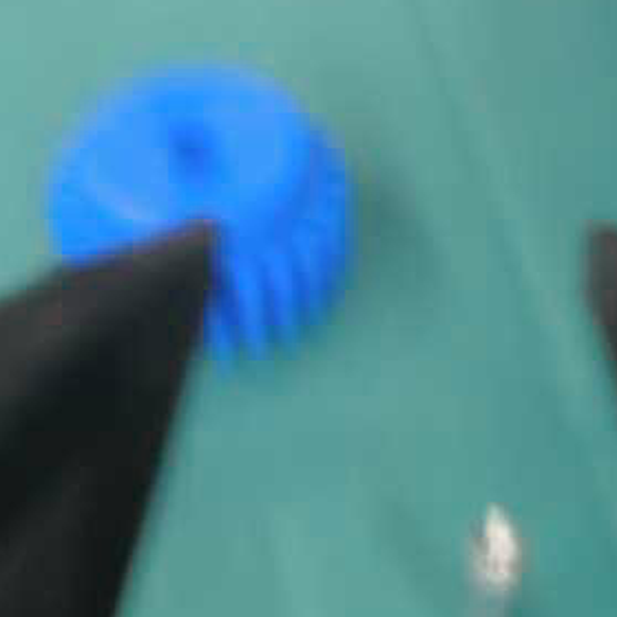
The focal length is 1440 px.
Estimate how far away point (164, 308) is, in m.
0.136
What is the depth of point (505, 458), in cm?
35.4
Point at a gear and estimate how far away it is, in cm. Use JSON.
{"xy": [200, 195], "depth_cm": 35.6}
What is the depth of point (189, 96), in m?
0.380
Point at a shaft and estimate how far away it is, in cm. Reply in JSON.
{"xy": [494, 549], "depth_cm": 31.4}
